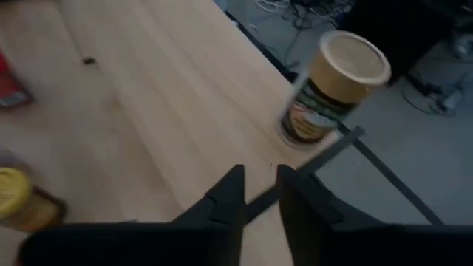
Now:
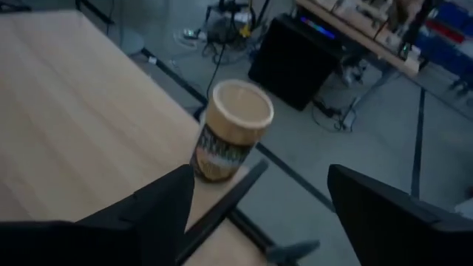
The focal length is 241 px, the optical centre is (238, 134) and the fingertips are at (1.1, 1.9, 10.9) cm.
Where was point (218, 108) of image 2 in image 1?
[327, 60]
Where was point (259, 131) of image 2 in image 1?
[369, 88]
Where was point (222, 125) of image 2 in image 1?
[327, 79]
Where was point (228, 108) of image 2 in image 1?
[337, 61]
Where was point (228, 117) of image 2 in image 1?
[336, 69]
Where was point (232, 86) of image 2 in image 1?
[344, 37]
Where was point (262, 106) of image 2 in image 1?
[376, 60]
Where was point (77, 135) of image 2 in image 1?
[181, 85]
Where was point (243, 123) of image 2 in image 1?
[353, 76]
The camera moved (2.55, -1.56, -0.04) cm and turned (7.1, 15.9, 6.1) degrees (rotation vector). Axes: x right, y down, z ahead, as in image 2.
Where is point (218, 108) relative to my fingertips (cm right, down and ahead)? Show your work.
In image 1: (327, 60)
Lens distortion: small
Without the rotation = (327, 60) rotated by (-7.1, -15.9, -6.1) degrees = (249, 90)
Disparity in x = 249 - 218 = 31 px
Pixels from centre = 249 - 238 = 11 px
Depth = (focal length * move right - pixels from centre * move ahead) / disparity = (241 * 2.55 - 11 * (-0.04)) / 31 = (614.55 - (-0.44)) / 31 = 614.99 / 31 = 19.8 cm
Right of the camera = (x - centre x) * depth / focal length = (218 - 238) * 19.8 / 241 = -1.6 cm
Down from the camera = (y - centre y) * depth / focal length = (108 - 134) * 19.8 / 241 = -2.1 cm
Offset = (right, down, depth) - fingertips = (-1.6, -2.1, 19.8) - (1.1, 1.9, 10.9) = (-2.7, -4.0, 8.9) cm
Would closing now pinch that exact spot? no
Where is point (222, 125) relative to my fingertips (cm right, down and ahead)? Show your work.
In image 1: (327, 79)
Lens distortion: small
Without the rotation = (327, 79) rotated by (-7.1, -15.9, -6.1) degrees = (251, 107)
Disparity in x = 251 - 222 = 29 px
Pixels from centre = 251 - 238 = 13 px
Depth = (focal length * move right - pixels from centre * move ahead) / disparity = (241 * 2.55 - 13 * (-0.04)) / 29 = (614.55 - (-0.52)) / 29 = 615.07 / 29 = 21.2 cm
Right of the camera = (x - centre x) * depth / focal length = (222 - 238) * 21.2 / 241 = -1.4 cm
Down from the camera = (y - centre y) * depth / focal length = (125 - 134) * 21.2 / 241 = -0.8 cm
Offset = (right, down, depth) - fingertips = (-1.4, -0.8, 21.2) - (1.1, 1.9, 10.9) = (-2.5, -2.7, 10.3) cm
Would closing now pinch that exact spot? no
